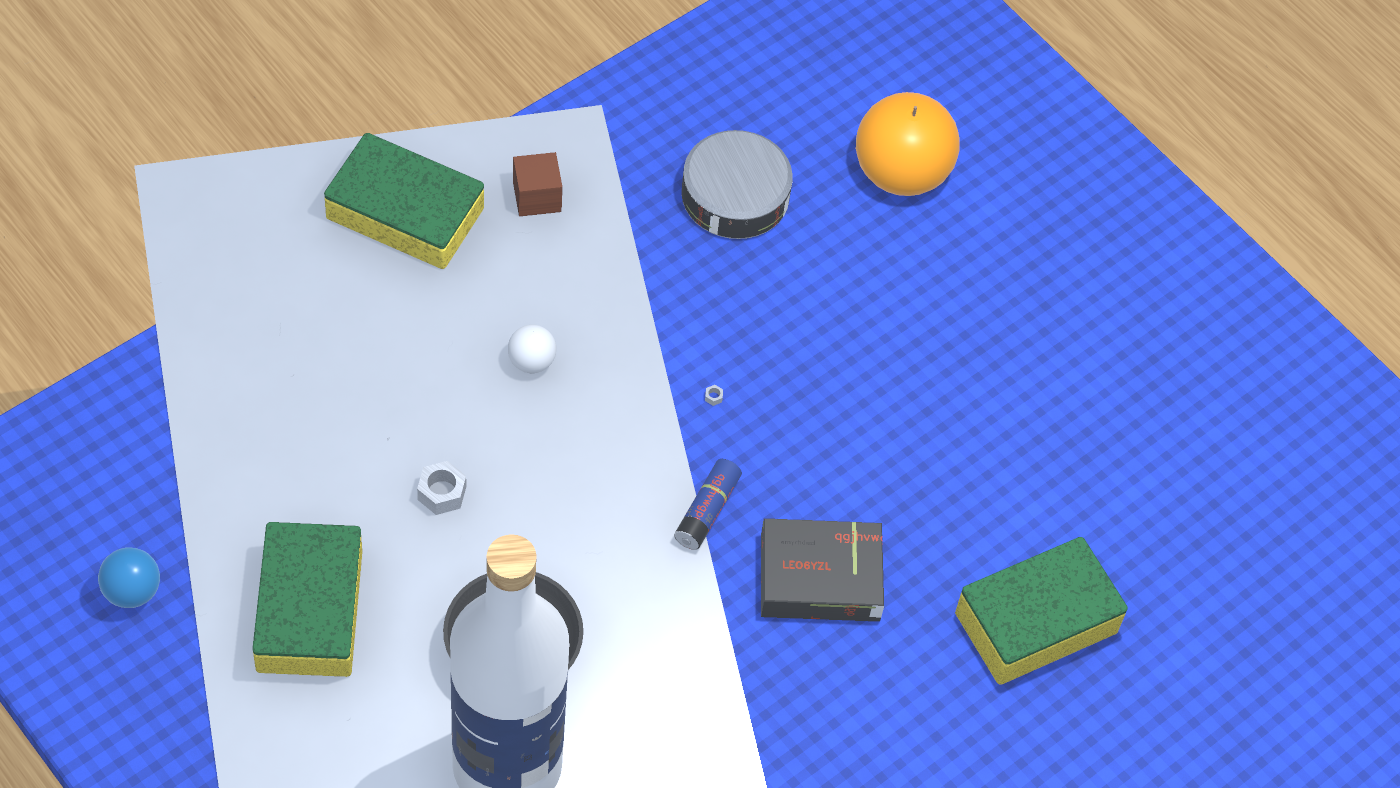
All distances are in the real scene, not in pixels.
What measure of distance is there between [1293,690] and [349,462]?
704 millimetres

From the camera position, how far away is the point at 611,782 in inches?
77.63

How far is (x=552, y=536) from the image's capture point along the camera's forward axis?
2070mm

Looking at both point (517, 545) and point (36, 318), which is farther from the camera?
point (36, 318)

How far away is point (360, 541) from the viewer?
2.027m

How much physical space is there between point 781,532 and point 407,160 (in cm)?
42.3

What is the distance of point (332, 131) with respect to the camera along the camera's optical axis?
2999mm

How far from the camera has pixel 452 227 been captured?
85.25 inches

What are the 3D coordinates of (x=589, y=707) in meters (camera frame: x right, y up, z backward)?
(-0.078, -0.220, -2.000)

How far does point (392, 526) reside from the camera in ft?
6.777

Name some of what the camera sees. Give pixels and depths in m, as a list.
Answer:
- box (822,570): 2.042 m
- nut (714,390): 2.142 m

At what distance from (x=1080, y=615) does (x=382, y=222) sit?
1.985 feet

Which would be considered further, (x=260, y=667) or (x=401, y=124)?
(x=401, y=124)

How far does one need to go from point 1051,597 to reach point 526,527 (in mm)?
382

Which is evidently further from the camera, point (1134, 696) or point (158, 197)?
point (158, 197)

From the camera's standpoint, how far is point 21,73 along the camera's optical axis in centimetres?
301.1

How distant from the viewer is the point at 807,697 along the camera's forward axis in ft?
6.618

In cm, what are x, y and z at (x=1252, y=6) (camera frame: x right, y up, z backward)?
(61.5, 43.2, -317.2)
